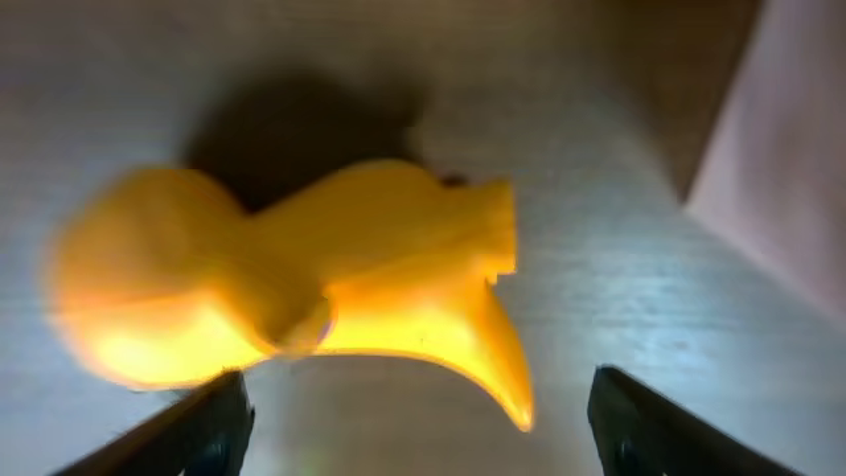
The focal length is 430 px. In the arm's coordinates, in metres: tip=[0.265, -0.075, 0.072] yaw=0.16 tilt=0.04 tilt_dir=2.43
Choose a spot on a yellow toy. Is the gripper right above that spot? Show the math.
Yellow toy: pixel (198, 288)
Going straight down, the gripper lands at: (424, 327)
Gap right in the picture ≈ -0.060 m
Gap up in the picture ≈ 0.011 m
Picture right, in the arm's axes = (cos(yaw), sin(yaw)) = (cos(0.16), sin(0.16)) = (0.987, 0.159)
Picture up, in the arm's axes = (-sin(yaw), cos(yaw)) = (-0.159, 0.987)
Move = gap right × picture right + gap up × picture up = -0.060 × (0.987, 0.159) + 0.011 × (-0.159, 0.987) = (-0.061, 0.001) m
Goal = tip + move = (0.265, -0.075) + (-0.061, 0.001) = (0.204, -0.074) m
Distance to move = √((-0.061)² + 0.001²) = 0.061 m
Lined up (within 0.02 m)? 0.061 ≥ 0.02, so no
